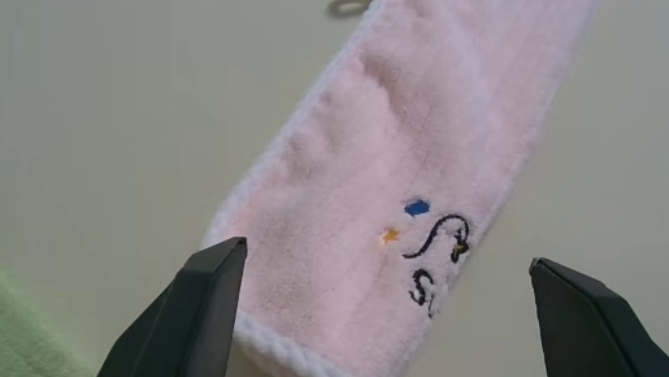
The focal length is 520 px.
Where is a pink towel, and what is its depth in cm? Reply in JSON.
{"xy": [365, 207], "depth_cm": 22.2}
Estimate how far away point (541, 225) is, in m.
0.250
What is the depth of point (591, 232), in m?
0.247
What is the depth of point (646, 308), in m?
0.229
